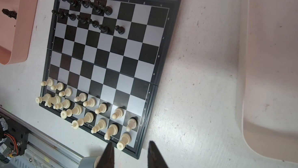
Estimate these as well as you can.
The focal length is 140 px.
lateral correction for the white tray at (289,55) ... right
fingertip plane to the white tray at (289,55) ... 9.9 centimetres
